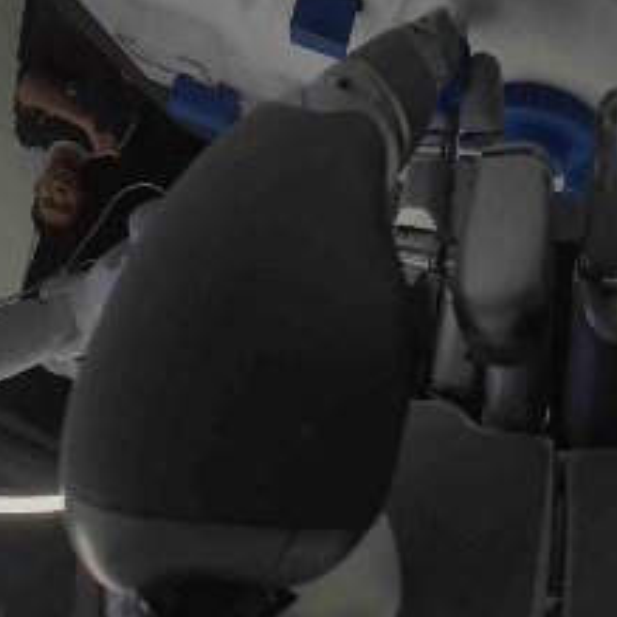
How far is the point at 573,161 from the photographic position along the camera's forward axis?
0.143 m

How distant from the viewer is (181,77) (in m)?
0.287

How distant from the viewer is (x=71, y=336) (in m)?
0.587

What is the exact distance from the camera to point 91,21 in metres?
0.272

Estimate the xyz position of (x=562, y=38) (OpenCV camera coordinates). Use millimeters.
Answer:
(86, -68, 94)

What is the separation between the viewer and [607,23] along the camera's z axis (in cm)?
7.8

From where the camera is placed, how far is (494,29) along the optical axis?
0.106 metres

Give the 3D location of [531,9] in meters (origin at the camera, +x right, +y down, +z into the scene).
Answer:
(0.071, -0.072, 0.090)

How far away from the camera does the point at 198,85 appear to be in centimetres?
28.8

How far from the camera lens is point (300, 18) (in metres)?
0.108

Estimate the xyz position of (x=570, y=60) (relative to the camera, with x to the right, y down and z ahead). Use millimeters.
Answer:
(95, -66, 102)

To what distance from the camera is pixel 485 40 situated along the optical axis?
0.375ft
